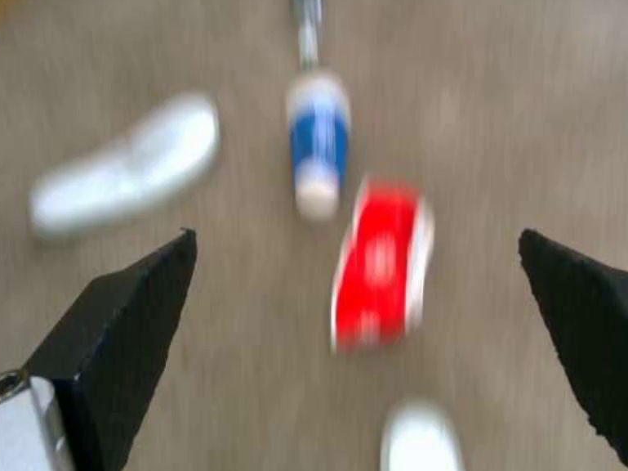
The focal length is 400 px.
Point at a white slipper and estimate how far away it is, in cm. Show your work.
Pixel: (421, 466)
Endpoints: (381, 453), (460, 453)
Size in the image = 460 - 381 = 79 px
True size ≈ 8.4 cm
Depth = focal length × true size / size in the image = 400 × 8.4 / 79 = 42.5 cm
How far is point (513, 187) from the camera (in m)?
0.560
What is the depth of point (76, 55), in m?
0.716
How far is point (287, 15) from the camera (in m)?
0.745
